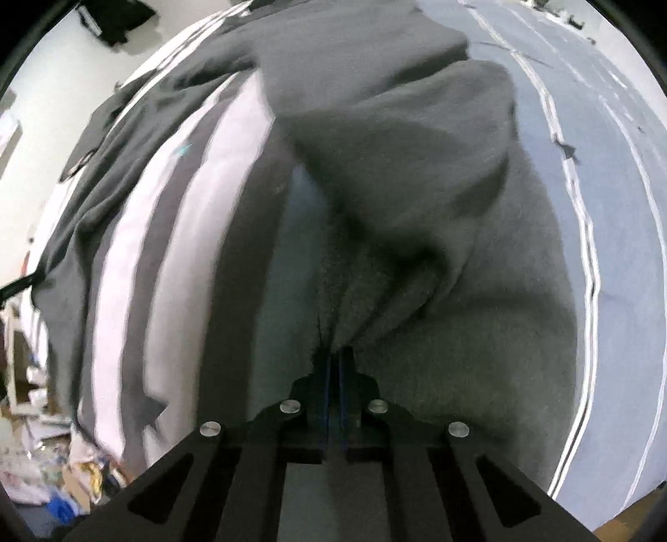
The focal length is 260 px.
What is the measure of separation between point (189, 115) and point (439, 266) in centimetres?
34.4

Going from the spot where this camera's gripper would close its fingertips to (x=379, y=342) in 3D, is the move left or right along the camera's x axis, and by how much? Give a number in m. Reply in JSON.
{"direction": "right", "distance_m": 0.024}

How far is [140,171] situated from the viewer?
23.1 centimetres

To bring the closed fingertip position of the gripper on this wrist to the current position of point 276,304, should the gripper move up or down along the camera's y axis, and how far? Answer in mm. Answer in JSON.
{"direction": "up", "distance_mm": 27}

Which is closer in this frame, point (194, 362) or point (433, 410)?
point (433, 410)

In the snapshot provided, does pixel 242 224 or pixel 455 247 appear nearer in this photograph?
pixel 455 247

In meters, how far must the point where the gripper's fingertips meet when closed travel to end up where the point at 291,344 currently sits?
0.031

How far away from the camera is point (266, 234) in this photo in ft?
0.551

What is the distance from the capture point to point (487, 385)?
113mm

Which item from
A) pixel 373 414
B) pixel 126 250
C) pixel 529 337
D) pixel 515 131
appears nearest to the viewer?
pixel 373 414

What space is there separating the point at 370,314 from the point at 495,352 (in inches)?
2.90

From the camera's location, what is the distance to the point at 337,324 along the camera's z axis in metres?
0.135

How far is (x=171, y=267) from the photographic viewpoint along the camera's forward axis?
182mm

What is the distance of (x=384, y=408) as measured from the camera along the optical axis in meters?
0.084

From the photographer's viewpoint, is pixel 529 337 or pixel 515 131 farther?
pixel 515 131

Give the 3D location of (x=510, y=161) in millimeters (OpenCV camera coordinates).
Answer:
(131, -95, 140)

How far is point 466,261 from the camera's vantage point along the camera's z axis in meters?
0.134

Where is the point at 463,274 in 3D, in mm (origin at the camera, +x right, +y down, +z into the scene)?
(74, -8, 134)

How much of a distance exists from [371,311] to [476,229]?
8.1cm

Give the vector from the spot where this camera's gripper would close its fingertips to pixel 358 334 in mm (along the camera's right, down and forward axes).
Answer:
(12, -13, 5)

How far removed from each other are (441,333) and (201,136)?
0.289 metres

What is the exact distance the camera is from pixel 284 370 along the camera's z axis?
0.143 m

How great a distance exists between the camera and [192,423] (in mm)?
146

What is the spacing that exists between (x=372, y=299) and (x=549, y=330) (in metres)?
0.112

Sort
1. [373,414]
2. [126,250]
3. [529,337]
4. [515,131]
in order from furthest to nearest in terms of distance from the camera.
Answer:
[126,250] → [515,131] → [529,337] → [373,414]

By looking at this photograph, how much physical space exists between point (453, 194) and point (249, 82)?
277 millimetres

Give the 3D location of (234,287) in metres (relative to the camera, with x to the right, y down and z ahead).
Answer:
(-0.066, -0.001, 0.164)
